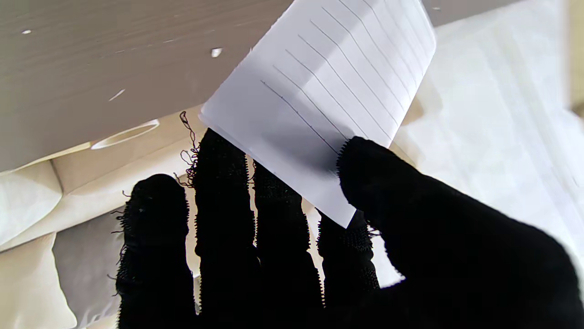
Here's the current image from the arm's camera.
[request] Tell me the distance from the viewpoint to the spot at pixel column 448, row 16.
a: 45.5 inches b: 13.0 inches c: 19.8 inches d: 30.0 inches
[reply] c
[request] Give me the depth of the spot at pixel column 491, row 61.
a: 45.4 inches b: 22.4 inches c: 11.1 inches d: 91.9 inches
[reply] b
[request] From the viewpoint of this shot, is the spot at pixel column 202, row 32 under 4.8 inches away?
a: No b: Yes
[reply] a
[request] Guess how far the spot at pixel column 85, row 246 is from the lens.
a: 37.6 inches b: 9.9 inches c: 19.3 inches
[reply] c
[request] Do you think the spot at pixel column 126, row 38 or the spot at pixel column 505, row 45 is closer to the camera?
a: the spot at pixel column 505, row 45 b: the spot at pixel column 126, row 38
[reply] b
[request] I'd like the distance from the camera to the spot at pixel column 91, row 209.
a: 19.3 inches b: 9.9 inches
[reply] a
